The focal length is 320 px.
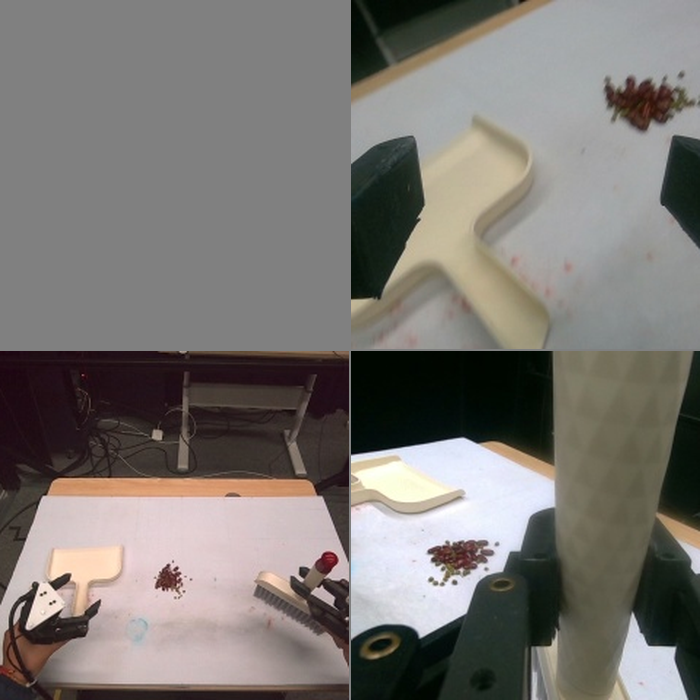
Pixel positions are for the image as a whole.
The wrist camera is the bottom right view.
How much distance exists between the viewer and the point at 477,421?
152.9cm

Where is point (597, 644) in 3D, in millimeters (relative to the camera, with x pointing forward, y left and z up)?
(89, -21, -34)

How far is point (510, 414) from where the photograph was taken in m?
1.682

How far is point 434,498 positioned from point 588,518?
42.7cm

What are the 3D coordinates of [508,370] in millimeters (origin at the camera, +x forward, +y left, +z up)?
(1560, 78, 757)

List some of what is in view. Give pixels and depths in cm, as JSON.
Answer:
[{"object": "cream dustpan", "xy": [393, 485], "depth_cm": 52.5}]

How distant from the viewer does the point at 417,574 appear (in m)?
0.356

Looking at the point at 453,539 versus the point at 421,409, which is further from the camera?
the point at 421,409

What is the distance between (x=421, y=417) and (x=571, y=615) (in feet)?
4.421

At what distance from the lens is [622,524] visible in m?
0.066

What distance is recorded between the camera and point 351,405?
3.524 feet

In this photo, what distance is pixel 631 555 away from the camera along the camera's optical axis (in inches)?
2.84

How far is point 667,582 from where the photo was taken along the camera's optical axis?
73 mm

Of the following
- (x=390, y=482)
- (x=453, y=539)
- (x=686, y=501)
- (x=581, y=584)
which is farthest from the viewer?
(x=686, y=501)

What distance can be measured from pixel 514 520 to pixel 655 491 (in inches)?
15.97

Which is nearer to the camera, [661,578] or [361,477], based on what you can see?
[661,578]

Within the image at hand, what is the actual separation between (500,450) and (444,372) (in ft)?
2.407

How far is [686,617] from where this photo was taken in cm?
6.9
